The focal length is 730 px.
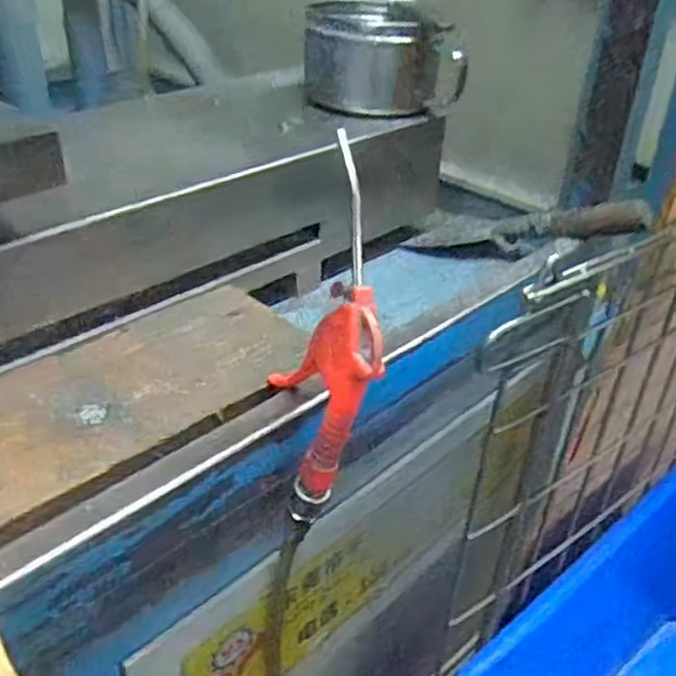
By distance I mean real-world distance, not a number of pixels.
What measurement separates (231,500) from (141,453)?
0.206ft

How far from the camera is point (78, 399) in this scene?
0.470 metres

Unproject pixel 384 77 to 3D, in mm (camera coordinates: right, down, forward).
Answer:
(43, -244, 685)

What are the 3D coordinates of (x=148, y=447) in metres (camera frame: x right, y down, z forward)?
(-0.115, 0.067, 0.442)

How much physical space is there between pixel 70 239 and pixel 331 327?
21.9 cm

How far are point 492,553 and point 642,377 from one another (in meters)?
0.310

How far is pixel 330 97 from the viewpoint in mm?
697

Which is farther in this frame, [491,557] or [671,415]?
[491,557]

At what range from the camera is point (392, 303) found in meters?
0.664

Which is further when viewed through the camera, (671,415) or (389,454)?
(671,415)

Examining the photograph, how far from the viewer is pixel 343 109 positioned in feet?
2.290

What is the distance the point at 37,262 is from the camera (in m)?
0.499

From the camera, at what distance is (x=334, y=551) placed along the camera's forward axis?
22.91 inches

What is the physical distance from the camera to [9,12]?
930 mm

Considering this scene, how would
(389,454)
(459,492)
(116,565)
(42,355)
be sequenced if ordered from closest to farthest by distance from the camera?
(116,565) → (42,355) → (389,454) → (459,492)

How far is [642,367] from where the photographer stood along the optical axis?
23.20 inches

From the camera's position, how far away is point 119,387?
0.484m

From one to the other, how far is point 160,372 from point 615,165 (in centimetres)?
45.0

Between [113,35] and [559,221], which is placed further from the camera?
[113,35]

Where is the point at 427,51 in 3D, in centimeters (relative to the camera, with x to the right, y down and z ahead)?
(8.3, -26.7, 68.2)

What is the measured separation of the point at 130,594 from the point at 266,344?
199mm

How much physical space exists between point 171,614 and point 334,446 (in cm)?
15.1

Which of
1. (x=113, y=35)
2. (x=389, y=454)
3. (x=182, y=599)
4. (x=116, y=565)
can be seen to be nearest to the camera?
(x=116, y=565)
